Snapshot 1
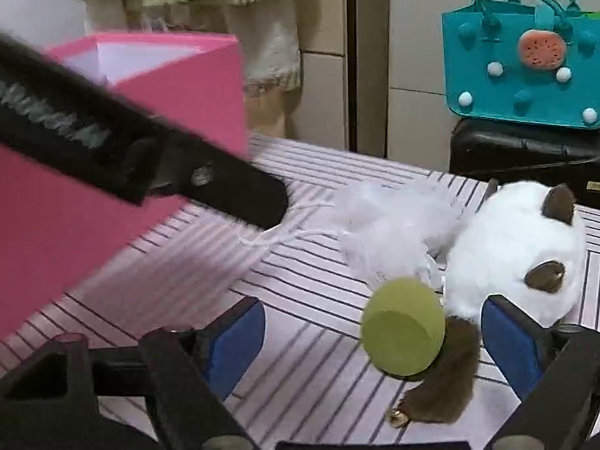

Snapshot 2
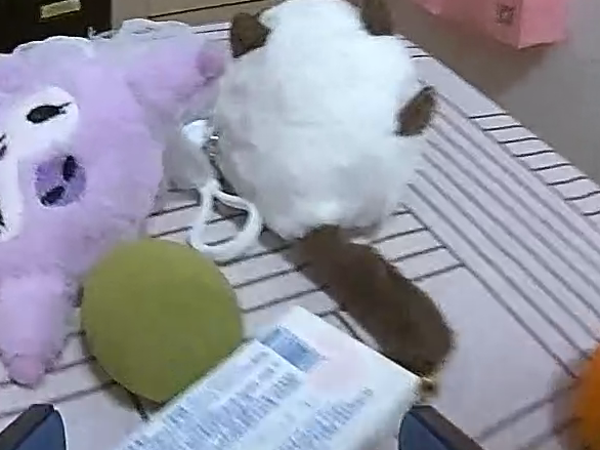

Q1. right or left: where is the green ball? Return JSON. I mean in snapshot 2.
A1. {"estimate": "left"}

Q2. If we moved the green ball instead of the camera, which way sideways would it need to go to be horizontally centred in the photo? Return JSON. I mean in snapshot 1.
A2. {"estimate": "left"}

